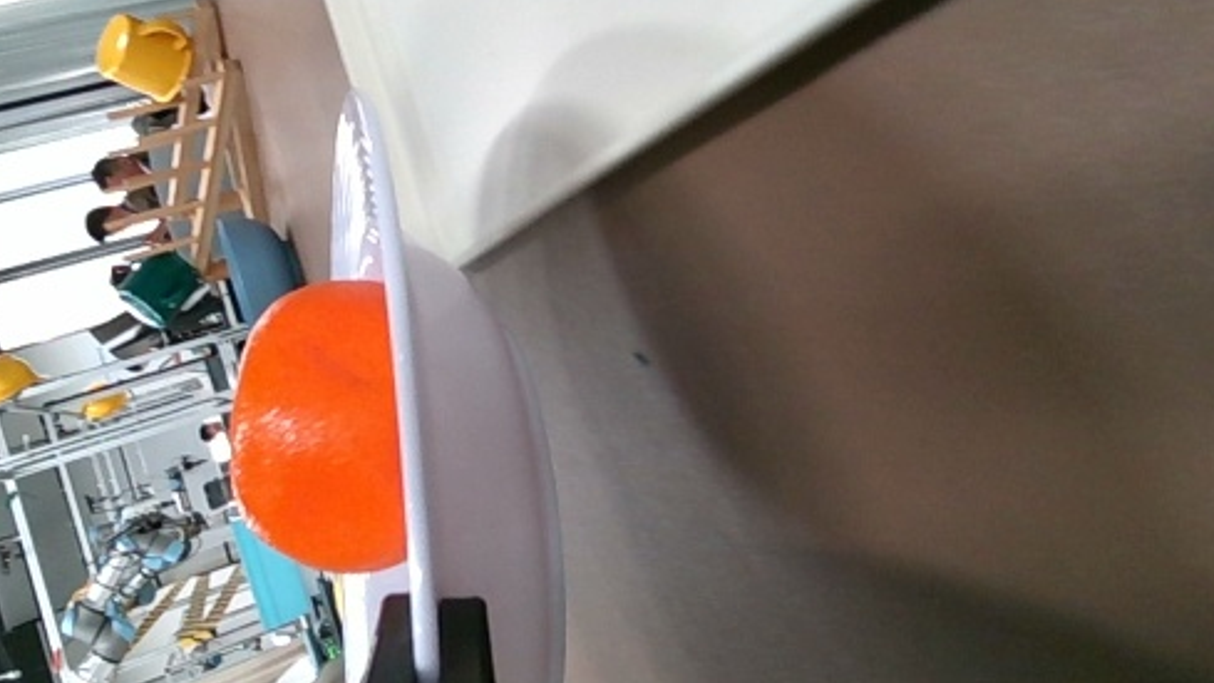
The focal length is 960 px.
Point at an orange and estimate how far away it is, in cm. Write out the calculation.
Pixel: (314, 433)
Endpoints: (304, 286), (322, 568)
Span in the image = √((322 - 304)² + (568 - 286)²) = 283 px
Real span ≈ 6.1 cm
Distance = focal length · real span / span in the image = 960 · 6.1 / 283 = 20.7 cm
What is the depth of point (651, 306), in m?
0.238
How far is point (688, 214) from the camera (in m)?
0.209
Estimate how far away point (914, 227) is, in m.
0.147
